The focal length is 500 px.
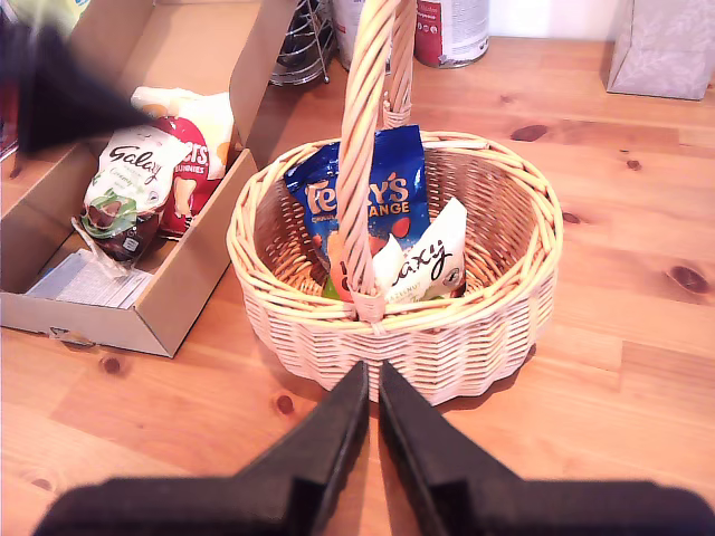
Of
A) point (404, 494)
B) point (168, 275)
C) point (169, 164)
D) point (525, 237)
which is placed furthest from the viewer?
point (169, 164)

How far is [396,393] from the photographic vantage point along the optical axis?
109 millimetres

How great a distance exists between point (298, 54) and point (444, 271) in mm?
446

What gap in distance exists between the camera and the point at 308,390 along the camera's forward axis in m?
0.38

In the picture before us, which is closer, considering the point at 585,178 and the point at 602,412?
the point at 602,412

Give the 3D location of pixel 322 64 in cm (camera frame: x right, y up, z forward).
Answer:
(-5.6, 27.3, 67.0)

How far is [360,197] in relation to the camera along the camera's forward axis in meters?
0.22

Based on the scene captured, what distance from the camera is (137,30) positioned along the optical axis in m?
0.59

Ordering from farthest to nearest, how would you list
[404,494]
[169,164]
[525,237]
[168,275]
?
[169,164] > [168,275] > [525,237] > [404,494]

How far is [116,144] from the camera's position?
0.48 m

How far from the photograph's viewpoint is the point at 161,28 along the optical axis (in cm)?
59.7

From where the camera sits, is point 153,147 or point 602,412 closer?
point 602,412

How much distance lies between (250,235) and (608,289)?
282 millimetres

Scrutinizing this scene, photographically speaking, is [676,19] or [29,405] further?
[676,19]

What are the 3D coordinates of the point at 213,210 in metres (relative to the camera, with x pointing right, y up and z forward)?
(-0.132, 0.053, 0.441)

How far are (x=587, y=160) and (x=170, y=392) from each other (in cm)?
44.3

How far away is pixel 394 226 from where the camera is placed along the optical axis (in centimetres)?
37.9

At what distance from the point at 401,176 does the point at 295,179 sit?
0.253ft

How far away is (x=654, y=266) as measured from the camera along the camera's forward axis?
0.41 meters

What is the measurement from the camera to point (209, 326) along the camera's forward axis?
1.428 feet

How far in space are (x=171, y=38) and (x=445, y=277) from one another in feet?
1.54

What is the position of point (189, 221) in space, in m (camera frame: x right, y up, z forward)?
(-0.169, 0.047, 0.488)

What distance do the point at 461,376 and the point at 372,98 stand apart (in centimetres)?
17.6
